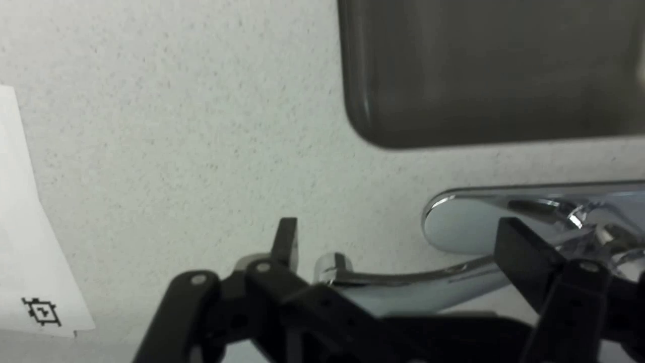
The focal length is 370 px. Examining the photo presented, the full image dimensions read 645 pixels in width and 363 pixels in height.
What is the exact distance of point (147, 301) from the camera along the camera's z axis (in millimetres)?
395

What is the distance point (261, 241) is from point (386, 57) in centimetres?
19.8

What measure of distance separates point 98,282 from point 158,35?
26.7 centimetres

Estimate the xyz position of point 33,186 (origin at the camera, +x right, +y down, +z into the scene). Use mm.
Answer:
(-273, 4, 347)

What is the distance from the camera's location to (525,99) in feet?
0.96

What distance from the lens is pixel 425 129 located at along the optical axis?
309 mm

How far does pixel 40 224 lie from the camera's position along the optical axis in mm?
365

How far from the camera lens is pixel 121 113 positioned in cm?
30.9

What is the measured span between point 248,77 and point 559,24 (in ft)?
0.76

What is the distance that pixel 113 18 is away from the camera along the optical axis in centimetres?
27.8

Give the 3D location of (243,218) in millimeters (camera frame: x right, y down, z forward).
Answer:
(-75, 33, 342)

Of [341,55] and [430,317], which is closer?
[430,317]

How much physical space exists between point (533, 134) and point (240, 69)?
24.0 cm

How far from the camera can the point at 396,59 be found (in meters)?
0.29

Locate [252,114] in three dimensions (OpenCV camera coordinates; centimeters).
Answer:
(-5.8, -5.5, 29.9)

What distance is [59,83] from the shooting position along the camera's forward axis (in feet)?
0.99

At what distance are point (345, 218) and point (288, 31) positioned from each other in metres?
0.16

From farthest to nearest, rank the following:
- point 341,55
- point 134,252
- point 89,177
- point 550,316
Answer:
point 134,252 > point 89,177 > point 341,55 > point 550,316

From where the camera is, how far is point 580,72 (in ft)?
0.92

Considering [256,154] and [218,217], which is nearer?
[256,154]

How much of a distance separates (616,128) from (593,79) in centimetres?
4.6

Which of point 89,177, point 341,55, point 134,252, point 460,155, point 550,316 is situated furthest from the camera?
point 134,252

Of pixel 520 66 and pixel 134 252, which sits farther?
pixel 134 252
